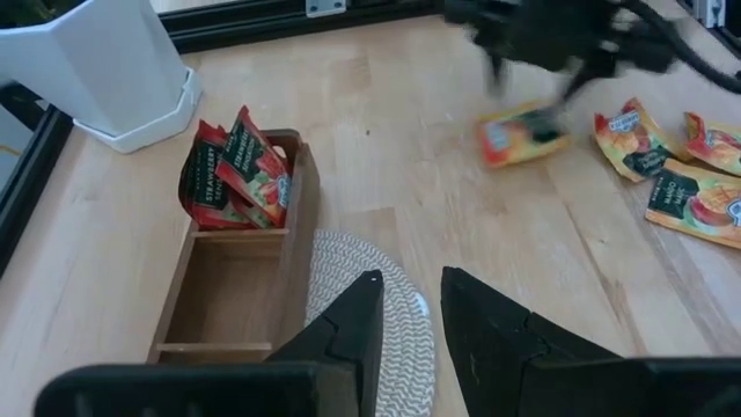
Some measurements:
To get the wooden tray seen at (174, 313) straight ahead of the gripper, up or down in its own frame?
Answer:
down
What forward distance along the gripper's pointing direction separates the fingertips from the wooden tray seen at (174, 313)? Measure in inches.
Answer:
~3.8 in
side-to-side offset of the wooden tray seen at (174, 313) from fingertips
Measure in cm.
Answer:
left by 13.3 cm
